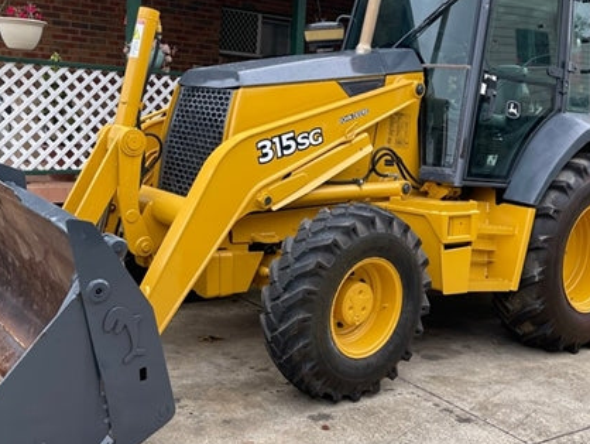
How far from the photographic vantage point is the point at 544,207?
4.38m

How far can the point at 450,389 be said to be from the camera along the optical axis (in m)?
4.12

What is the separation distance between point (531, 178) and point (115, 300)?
2.68 m

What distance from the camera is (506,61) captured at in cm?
439

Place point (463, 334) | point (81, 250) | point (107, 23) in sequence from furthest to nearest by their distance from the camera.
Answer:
point (107, 23) > point (463, 334) > point (81, 250)

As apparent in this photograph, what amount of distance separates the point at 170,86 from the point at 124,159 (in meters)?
3.43

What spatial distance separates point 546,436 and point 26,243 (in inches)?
99.9

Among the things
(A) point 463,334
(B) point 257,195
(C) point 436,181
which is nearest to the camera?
(B) point 257,195

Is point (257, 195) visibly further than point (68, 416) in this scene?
Yes

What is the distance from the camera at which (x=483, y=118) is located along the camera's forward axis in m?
4.31

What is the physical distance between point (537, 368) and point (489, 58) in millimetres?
1843

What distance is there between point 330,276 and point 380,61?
4.55 feet

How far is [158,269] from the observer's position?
10.7 feet

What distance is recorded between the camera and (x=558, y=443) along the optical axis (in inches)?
138

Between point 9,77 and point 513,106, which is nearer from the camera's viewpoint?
point 513,106

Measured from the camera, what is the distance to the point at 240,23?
31.1 ft

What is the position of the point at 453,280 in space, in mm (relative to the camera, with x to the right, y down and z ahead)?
(872, 320, 4181)

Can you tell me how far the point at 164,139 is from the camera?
14.1ft

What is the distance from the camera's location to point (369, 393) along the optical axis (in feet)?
12.7

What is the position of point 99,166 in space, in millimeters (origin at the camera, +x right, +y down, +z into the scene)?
(-995, -285, 3847)

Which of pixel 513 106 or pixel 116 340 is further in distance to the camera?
pixel 513 106

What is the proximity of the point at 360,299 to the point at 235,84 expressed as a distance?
4.06 feet

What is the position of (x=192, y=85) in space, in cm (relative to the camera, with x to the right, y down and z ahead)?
(-55, -74, 407)
